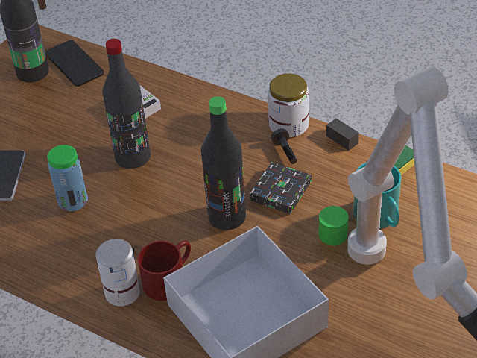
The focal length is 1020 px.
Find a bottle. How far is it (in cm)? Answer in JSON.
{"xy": [223, 171], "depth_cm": 188.4}
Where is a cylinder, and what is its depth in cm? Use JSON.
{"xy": [333, 225], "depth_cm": 192.7}
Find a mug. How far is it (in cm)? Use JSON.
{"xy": [159, 262], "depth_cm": 192.6}
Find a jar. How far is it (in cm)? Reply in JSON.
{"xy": [288, 104], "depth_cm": 210.6}
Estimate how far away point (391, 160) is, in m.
1.697
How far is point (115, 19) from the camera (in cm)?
381.4
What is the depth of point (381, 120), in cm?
335.1
